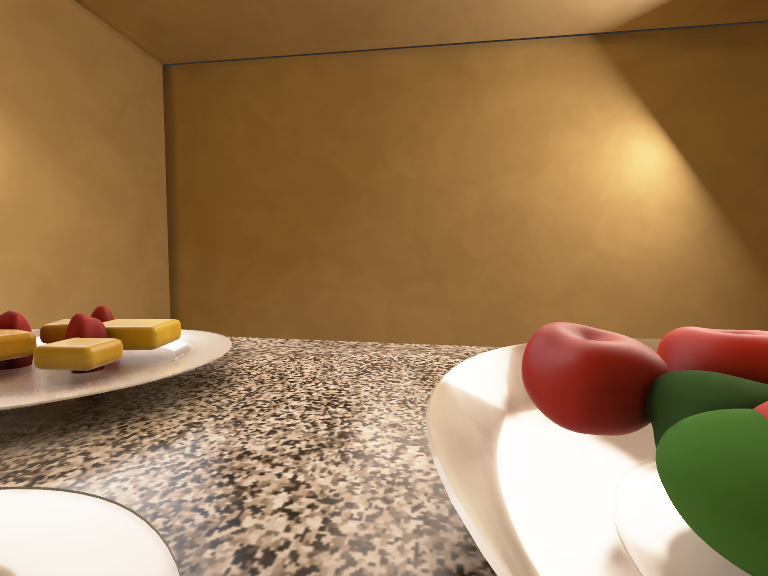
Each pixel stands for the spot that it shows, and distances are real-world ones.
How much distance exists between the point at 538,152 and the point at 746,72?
1682mm

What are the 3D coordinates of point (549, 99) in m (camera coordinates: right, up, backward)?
(1.433, 1.632, -3.147)

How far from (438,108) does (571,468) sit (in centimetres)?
351.9

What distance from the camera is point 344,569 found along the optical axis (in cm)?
17.8

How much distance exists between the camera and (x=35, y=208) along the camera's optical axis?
2433 mm

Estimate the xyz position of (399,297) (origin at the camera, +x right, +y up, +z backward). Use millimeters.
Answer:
(147, -90, -3442)

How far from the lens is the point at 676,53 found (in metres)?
2.991

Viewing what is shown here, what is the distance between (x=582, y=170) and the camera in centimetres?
314.8

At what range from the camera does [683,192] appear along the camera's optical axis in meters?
3.052

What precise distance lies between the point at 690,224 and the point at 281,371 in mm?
3794

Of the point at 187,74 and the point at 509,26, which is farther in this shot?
the point at 187,74

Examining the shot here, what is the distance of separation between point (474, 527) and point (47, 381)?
0.475m

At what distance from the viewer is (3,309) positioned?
226.3 centimetres

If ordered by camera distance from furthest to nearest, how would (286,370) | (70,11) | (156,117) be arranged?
1. (156,117)
2. (70,11)
3. (286,370)

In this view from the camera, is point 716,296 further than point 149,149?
No

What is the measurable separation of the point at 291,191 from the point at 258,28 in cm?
131.4

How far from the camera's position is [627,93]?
120.49 inches

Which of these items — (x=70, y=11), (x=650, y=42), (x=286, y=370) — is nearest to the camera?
(x=286, y=370)

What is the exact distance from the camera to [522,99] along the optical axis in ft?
10.422

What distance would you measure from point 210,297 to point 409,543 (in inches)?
155.17

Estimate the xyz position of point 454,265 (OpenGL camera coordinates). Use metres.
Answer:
(0.650, 0.207, -3.352)

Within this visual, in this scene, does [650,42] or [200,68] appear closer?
[650,42]

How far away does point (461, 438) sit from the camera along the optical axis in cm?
20.1
